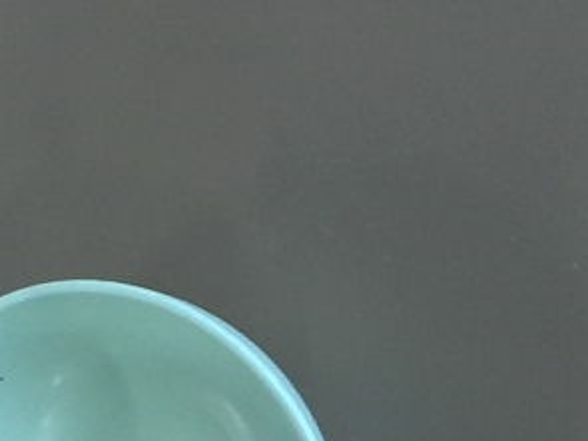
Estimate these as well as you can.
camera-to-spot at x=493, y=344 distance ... 26.8 centimetres
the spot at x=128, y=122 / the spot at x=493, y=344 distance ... 12.8 centimetres
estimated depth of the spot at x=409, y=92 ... 27.0 centimetres
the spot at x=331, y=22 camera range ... 27.5 centimetres
